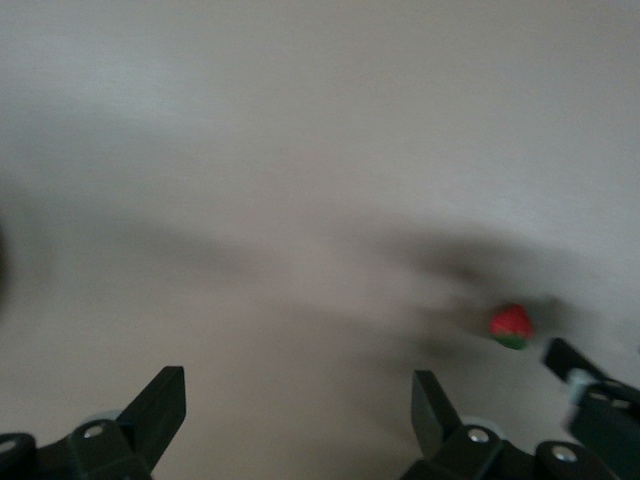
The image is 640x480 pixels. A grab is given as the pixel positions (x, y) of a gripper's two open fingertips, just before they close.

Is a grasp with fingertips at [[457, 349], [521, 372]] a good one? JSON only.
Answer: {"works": false, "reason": "misses"}

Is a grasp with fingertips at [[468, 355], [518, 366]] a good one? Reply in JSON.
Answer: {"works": false, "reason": "misses"}

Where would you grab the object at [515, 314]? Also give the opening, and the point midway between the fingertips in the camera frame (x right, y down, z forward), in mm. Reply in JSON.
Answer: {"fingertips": [[496, 347], [519, 301]], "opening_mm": 45, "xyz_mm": [158, 69, 329]}

